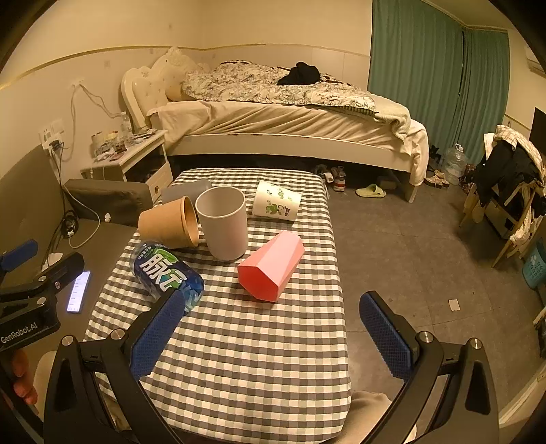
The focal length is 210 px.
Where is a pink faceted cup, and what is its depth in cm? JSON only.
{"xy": [271, 270], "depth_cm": 25.3}
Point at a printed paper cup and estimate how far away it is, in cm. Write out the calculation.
Pixel: (277, 204)
Edges: (254, 196), (299, 207)
Span in the image = sqrt((299 - 254)^2 + (207 - 196)^2) = 46 px
Real span: about 8.1 cm
Depth = focal length * real span / span in the image = 210 * 8.1 / 46 = 37.0 cm
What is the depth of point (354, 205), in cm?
131.8
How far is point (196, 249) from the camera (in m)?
0.350
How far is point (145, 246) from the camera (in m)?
0.261
